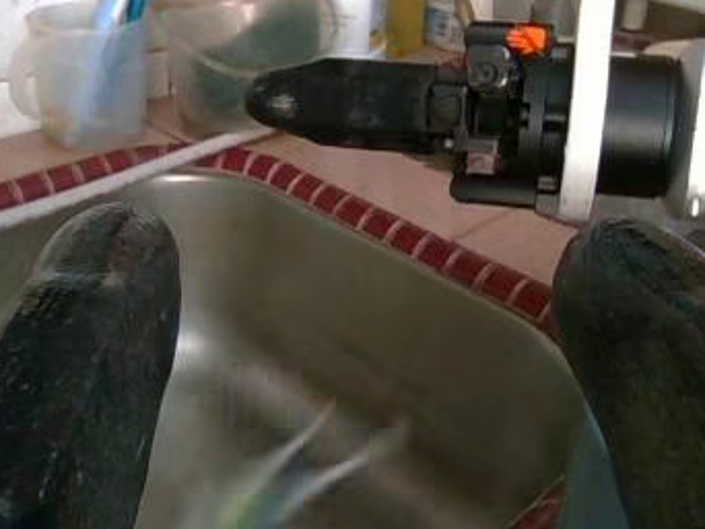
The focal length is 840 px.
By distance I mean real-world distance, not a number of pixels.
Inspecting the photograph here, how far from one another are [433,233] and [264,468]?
17.6 cm

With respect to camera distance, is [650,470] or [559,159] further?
[559,159]

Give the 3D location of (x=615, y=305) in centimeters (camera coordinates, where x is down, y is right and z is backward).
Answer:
(0.4, 2.8, -9.2)

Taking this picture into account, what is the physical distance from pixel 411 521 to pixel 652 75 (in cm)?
29.2

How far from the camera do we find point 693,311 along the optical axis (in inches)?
3.12

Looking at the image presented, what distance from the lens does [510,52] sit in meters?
0.257

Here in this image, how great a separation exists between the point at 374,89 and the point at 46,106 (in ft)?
0.959

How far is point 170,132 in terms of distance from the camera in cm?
52.9

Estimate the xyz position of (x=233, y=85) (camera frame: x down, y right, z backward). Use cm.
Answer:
(-11.1, -7.3, -49.9)

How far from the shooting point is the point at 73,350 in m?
0.068

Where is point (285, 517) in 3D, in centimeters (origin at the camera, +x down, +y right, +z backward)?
(14.1, -3.8, -47.5)

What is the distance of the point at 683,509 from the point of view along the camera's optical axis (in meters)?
0.076

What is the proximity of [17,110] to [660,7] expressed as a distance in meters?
0.626

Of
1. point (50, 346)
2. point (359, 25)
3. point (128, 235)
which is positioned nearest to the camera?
point (50, 346)

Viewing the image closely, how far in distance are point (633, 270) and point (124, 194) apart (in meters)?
0.430

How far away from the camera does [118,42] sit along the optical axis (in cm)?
47.5

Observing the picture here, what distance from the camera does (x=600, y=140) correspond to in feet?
0.856

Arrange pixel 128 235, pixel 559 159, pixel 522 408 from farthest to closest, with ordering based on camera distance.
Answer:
pixel 522 408 → pixel 559 159 → pixel 128 235

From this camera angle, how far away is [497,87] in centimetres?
25.2

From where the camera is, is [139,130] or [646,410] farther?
[139,130]

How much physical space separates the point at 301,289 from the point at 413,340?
85 millimetres

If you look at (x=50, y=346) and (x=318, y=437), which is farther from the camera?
(x=318, y=437)

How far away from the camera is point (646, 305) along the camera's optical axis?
3.38 inches
